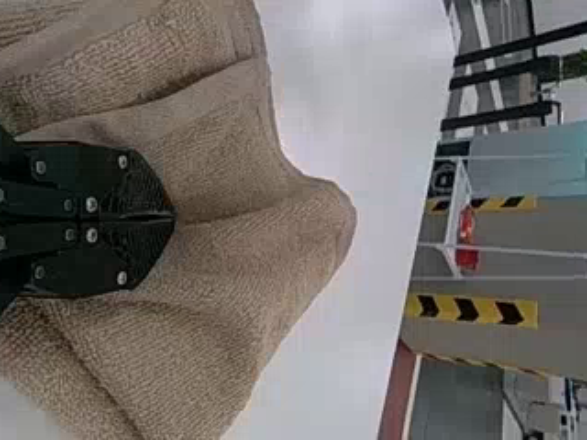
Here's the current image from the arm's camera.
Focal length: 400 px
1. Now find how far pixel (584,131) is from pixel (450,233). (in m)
I get 0.88 m.
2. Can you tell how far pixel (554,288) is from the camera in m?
Around 1.77 m.
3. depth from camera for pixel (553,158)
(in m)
It's 2.05 m away.
